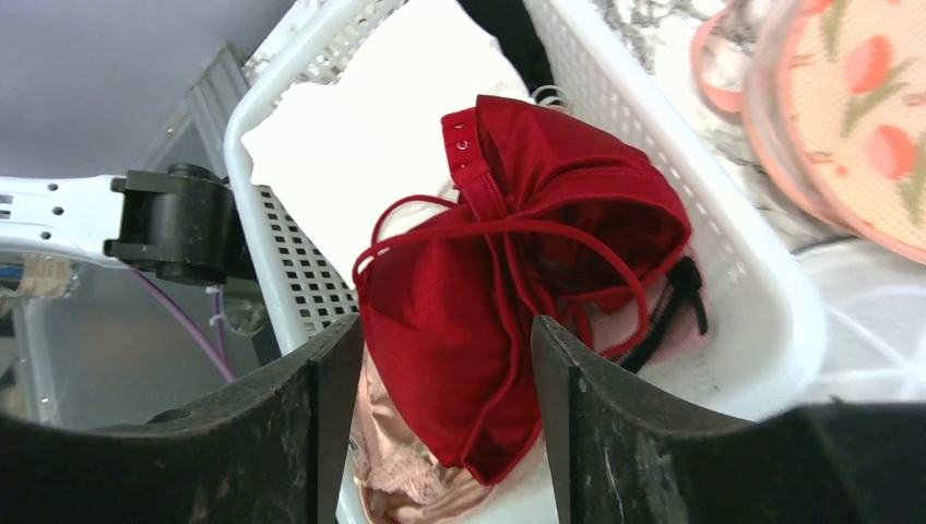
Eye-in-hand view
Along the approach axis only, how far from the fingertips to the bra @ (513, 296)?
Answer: 4.4cm
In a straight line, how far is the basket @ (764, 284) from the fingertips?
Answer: 13.2cm
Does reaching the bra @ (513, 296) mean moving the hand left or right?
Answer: right
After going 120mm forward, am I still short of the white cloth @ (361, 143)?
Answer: yep
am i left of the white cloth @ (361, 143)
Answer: nope
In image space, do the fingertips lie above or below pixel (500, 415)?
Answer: above
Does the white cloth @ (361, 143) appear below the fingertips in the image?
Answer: nope
